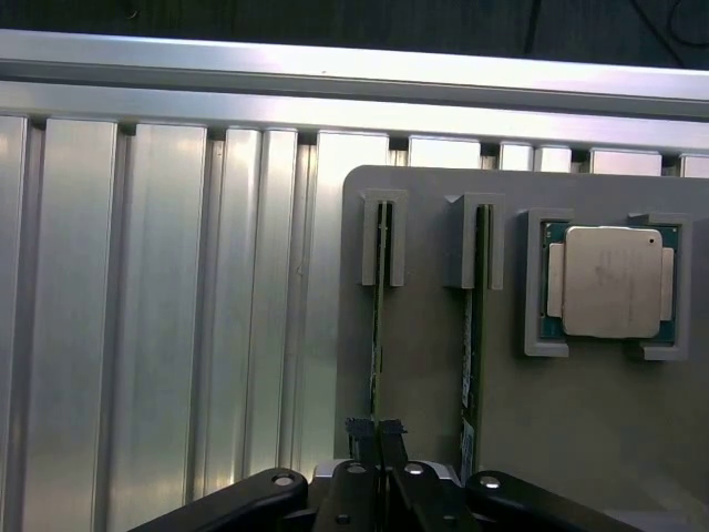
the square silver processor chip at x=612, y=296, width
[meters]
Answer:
0.038 meters
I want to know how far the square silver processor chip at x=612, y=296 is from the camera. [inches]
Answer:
6.6 inches
